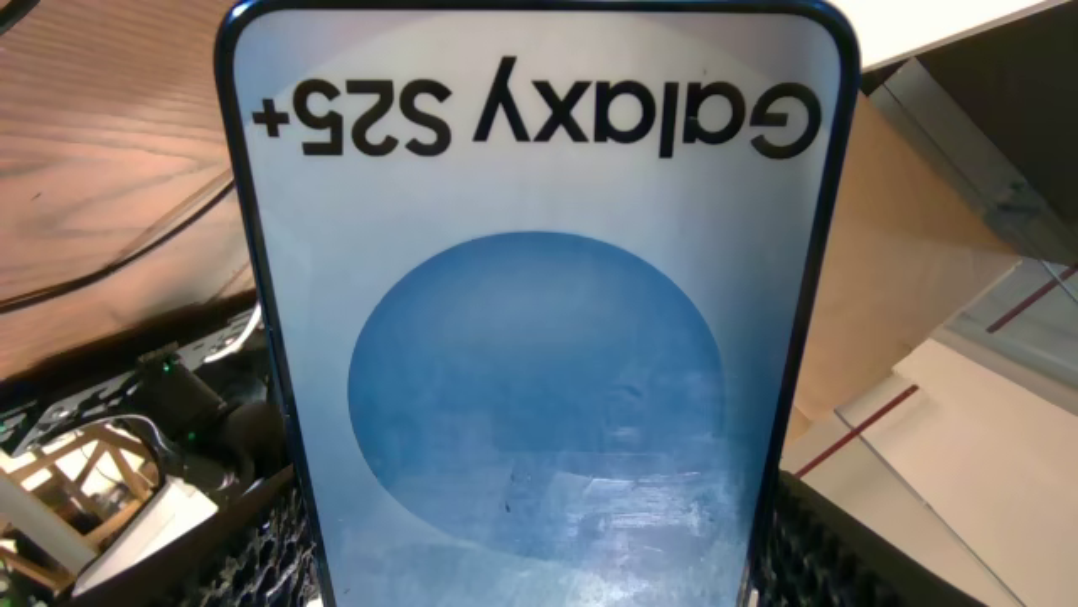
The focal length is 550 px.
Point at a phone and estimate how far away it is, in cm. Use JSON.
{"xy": [536, 171], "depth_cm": 6.7}
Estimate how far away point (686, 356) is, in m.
0.077
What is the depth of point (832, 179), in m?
0.068
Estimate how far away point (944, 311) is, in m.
0.874
